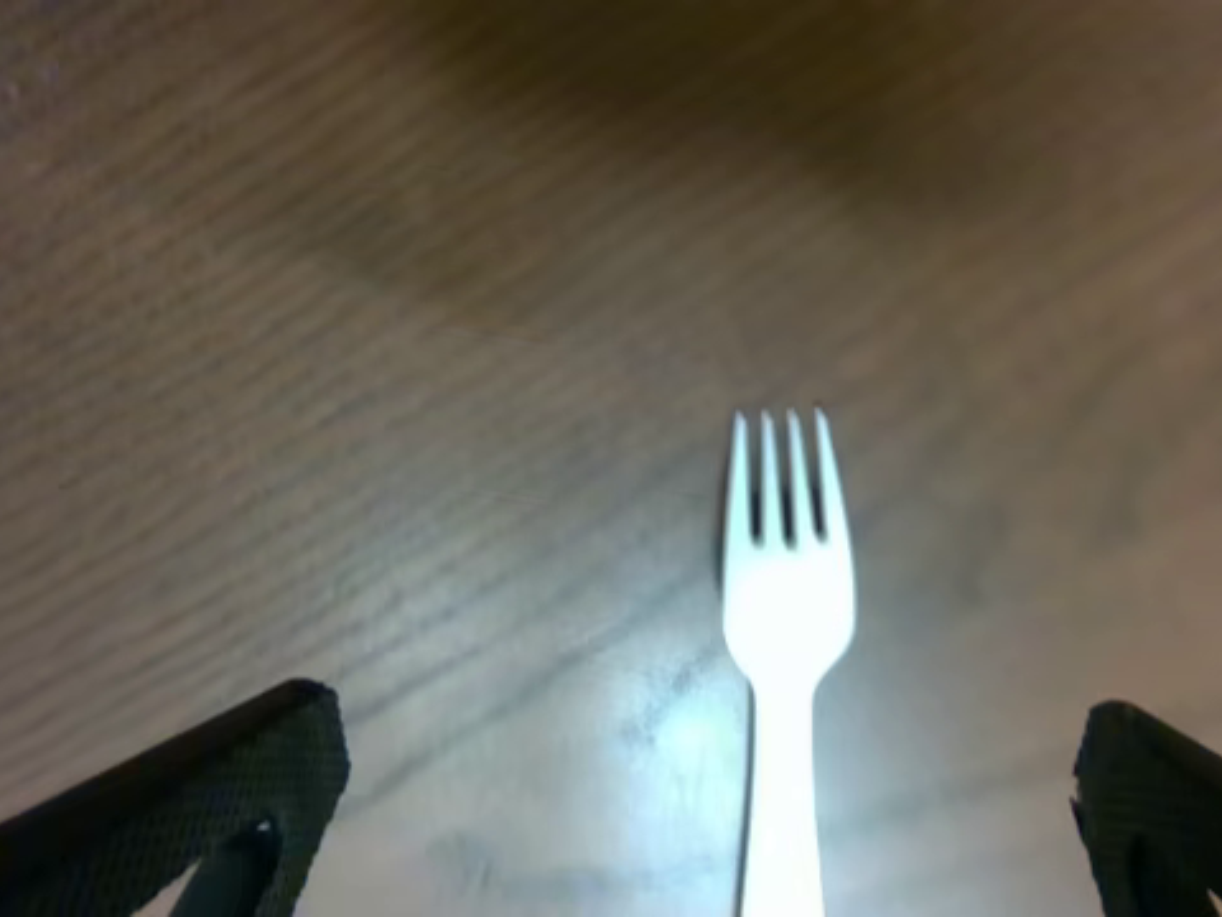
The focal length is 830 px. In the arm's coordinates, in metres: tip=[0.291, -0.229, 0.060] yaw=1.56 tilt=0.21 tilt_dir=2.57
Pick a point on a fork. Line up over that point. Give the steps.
Fork: at (787, 556)
Where the gripper would land: (662, 542)
Gap right in the picture ≈ 0.024 m
Gap up in the picture ≈ -0.003 m
Picture right, in the arm's axes = (cos(yaw), sin(yaw)) = (cos(1.56), sin(1.56)) = (0.011, 1.000)
Picture up, in the arm's axes = (-sin(yaw), cos(yaw)) = (-1.000, 0.011)
Move = gap right × picture right + gap up × picture up = 0.024 × (0.011, 1.000) + (-0.003) × (-1.000, 0.011) = (0.003, 0.024) m
Goal = tip + move = (0.291, -0.229) + (0.003, 0.024) = (0.294, -0.205) m
Length of the move = √(0.003² + 0.024²) = 0.024 m
Lined up to begin with (within 0.02 m)? 0.024 ≥ 0.02, so no
